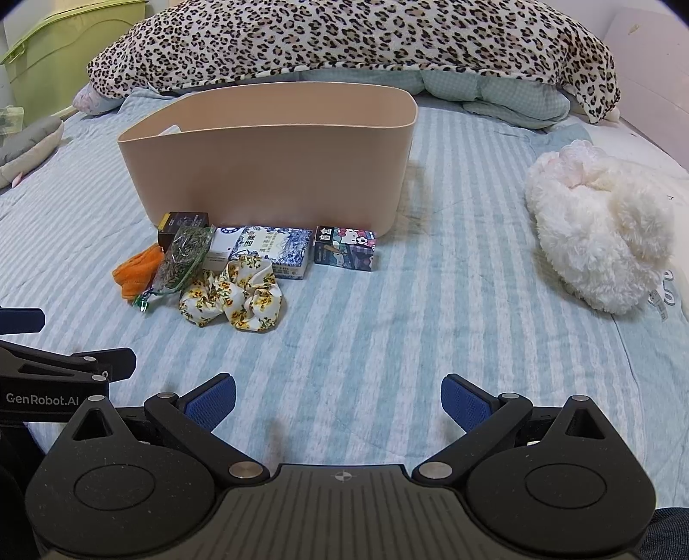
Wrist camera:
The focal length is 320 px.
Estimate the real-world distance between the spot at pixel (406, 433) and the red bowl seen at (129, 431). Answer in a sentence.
I can't see the red bowl here.
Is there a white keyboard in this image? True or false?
False
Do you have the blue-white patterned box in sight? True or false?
True
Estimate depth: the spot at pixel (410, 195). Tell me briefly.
Approximately 0.364 meters.
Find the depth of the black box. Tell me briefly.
0.257 meters from the camera.
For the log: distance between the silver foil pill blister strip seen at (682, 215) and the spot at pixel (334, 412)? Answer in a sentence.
I can't find the silver foil pill blister strip in this picture.
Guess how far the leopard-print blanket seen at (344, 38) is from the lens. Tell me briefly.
0.551 meters from the camera.
